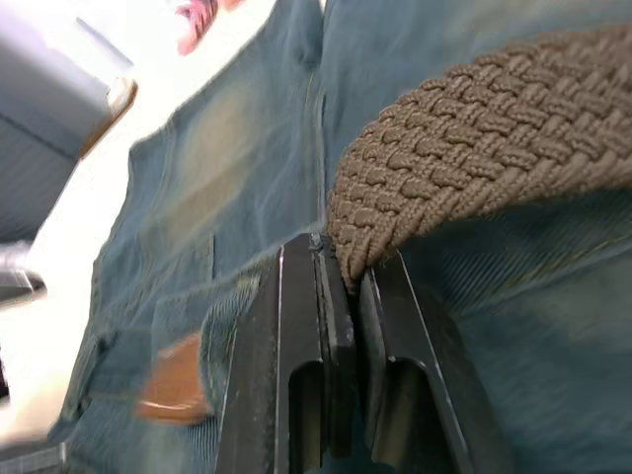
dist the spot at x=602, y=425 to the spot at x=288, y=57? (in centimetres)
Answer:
28.2
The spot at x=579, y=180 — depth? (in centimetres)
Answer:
6.2
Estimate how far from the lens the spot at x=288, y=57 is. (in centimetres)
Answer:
28.9
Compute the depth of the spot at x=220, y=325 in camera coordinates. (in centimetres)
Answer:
11.9
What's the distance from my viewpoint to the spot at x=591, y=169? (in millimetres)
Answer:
62
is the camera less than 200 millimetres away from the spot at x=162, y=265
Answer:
No.
